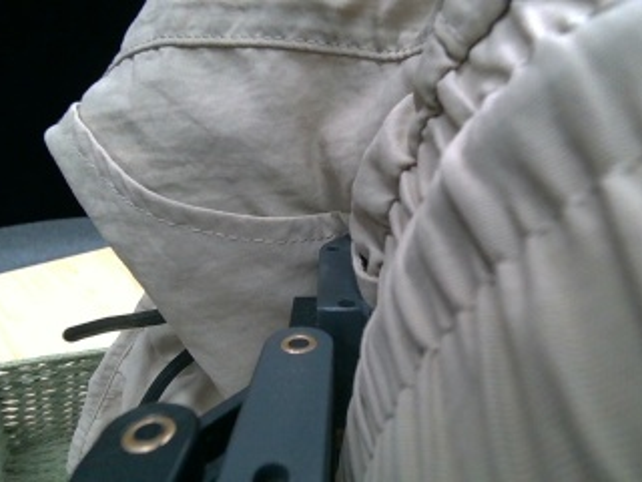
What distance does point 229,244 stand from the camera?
12.5 centimetres

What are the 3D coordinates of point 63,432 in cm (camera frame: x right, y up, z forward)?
(-23.2, -17.3, 40.2)

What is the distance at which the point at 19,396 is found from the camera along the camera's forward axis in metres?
0.36

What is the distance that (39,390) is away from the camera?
0.37m

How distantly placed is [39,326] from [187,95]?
0.51 meters

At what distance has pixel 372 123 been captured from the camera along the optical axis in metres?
0.12

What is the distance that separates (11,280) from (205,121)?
0.57 metres

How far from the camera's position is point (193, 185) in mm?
122

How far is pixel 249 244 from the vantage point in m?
0.12

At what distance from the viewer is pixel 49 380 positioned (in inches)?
14.35

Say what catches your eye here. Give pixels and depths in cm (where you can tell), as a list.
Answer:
- bunched cloth [568, 250]
- basket [17, 412]: 37.1 cm

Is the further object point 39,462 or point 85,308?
point 85,308

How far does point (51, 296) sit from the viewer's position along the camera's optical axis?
0.55 meters

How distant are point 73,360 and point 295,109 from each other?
0.34 m

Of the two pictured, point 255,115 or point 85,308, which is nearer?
point 255,115

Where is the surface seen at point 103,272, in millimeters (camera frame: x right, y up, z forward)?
(-299, -43, 614)

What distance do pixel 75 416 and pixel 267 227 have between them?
381 millimetres

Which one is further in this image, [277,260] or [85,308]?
[85,308]
